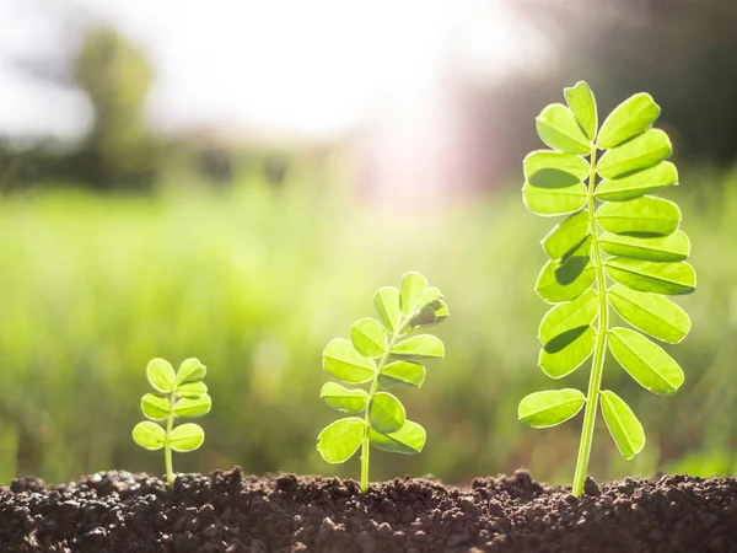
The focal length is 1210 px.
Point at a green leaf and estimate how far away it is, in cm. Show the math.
Pixel: (652, 275)
Endpoints: (606, 268), (695, 283)
Span in pixels = √((695 − 606)² + (283 − 268)²) = 90 px
Actual span ≈ 1.9 cm
Depth = focal length × actual span ÷ span in pixels = 1210 × 1.9 ÷ 90 = 25.5 cm
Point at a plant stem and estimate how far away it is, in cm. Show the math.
Pixel: (597, 349)
Endpoints: (582, 494), (595, 145)
Span in pixels = √((595 − 582)² + (494 − 145)²) = 349 px
Actual span ≈ 7.6 cm
Depth = focal length × actual span ÷ span in pixels = 1210 × 7.6 ÷ 349 = 26.3 cm
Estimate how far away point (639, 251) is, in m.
0.252
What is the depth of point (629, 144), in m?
0.247
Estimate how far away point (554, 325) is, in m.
0.260
